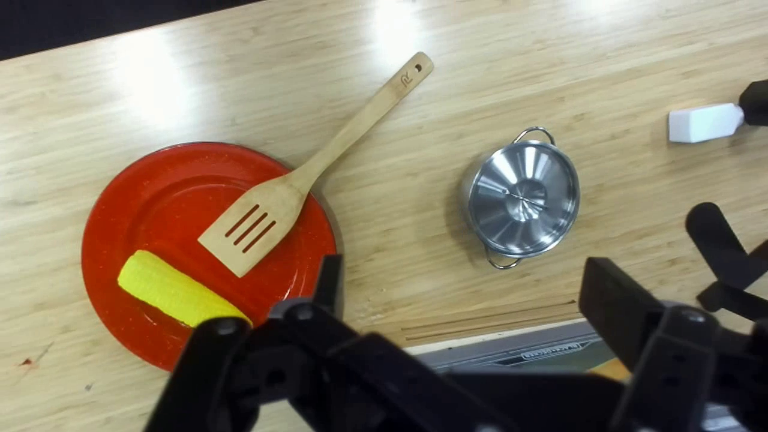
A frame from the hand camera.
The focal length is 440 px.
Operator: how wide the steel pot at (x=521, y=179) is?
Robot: 4.8 inches
